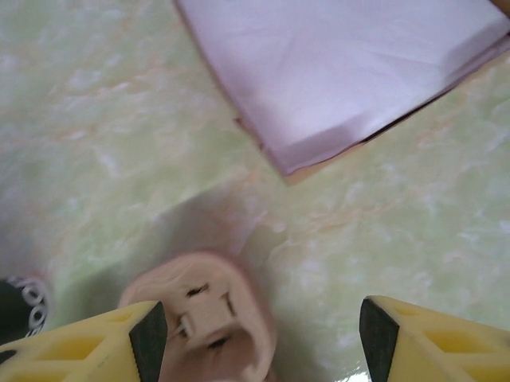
To point straight at the napkins at 334,72, the robot's hand shifts in its camera picture up.
To be level with the napkins at 334,72, the gripper must still advance 7.9 in.
Measured left/right from the fingertips, the napkins at 334,72 sits 2.4 in to the right.
